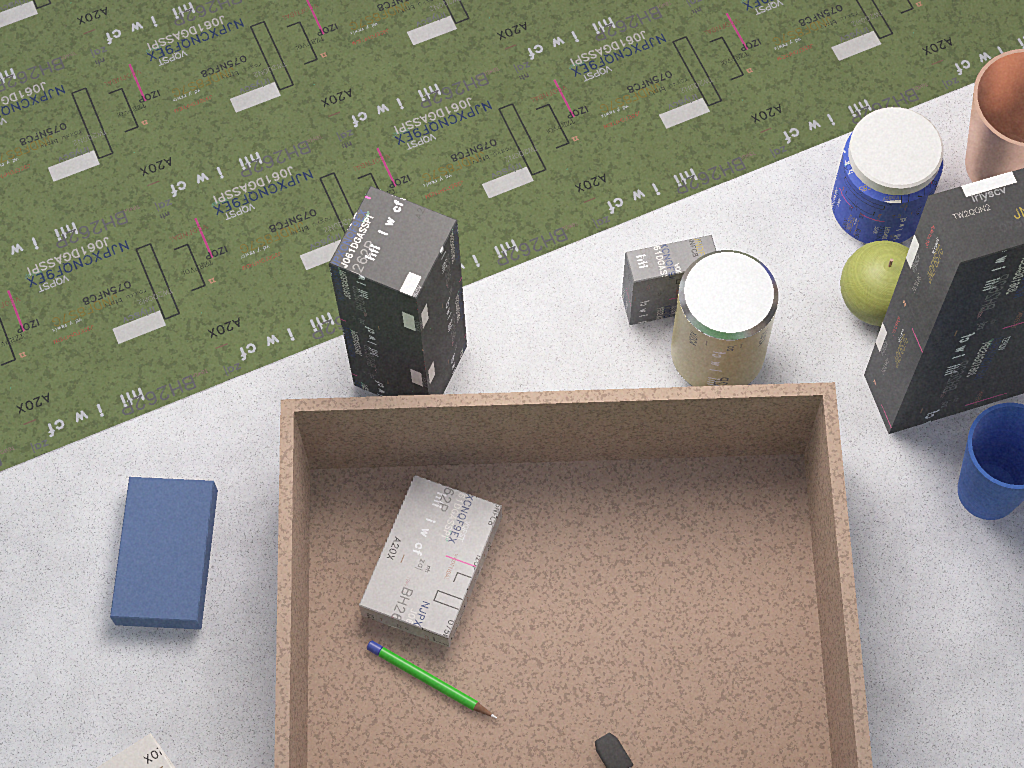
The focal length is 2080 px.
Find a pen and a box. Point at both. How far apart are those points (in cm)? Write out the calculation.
Pen: pixel (427, 678), depth ~ 152.7 cm
Box: pixel (431, 561), depth ~ 154.2 cm
Difference across the image ~ 8.5 cm
Depth difference = 154.2 - 152.7 = 1.5 cm
Distance = sqrt(difference across the image**2 + depth difference**2) = sqrt(8.5**2 + 1.5**2) = 8.6 cm
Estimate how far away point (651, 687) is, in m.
1.530
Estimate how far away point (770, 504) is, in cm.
158.5
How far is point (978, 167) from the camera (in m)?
1.664
